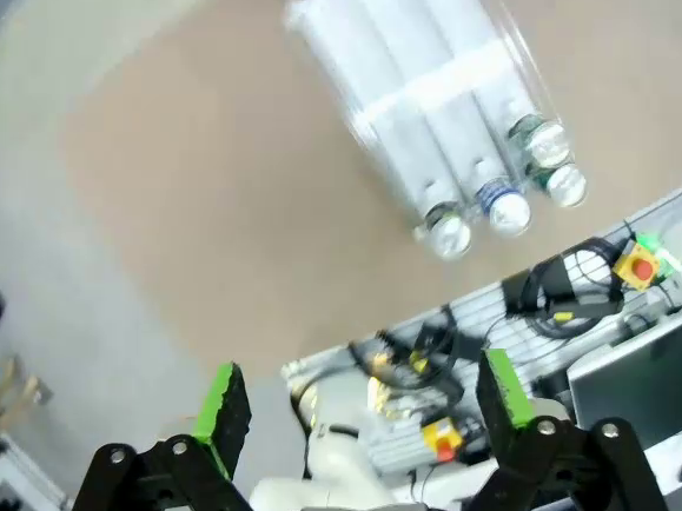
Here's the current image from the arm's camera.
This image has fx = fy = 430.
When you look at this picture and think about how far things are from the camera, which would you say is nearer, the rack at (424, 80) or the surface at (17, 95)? the rack at (424, 80)
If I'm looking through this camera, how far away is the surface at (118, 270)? 177.8 centimeters
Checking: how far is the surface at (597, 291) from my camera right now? 76.9 centimeters
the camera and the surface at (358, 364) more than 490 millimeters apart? yes
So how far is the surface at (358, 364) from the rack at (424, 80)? 58.2 centimeters
